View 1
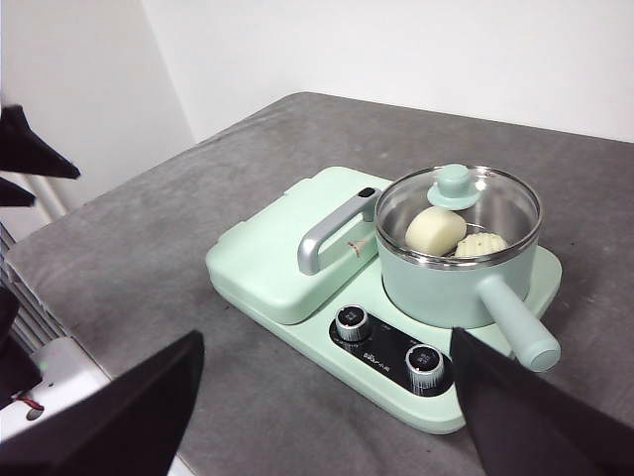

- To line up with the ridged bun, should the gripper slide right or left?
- Right
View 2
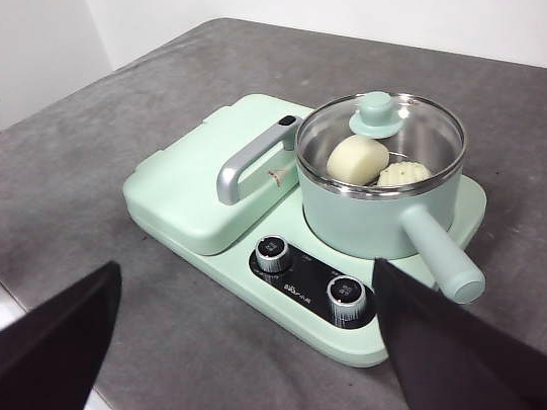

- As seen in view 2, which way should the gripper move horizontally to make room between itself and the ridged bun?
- Left
